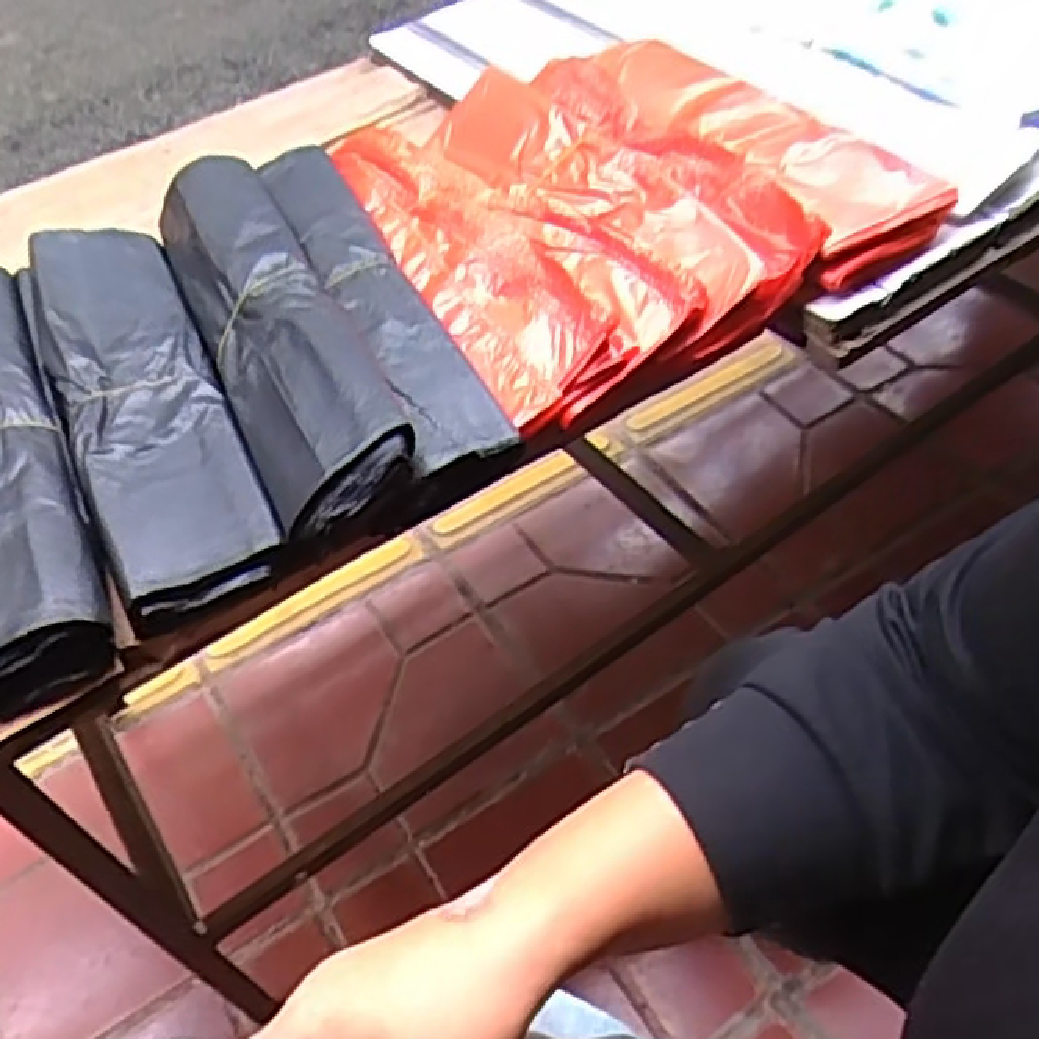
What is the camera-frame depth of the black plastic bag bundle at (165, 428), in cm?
58.6
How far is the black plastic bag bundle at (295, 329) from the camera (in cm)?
58.1
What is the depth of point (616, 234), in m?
0.651
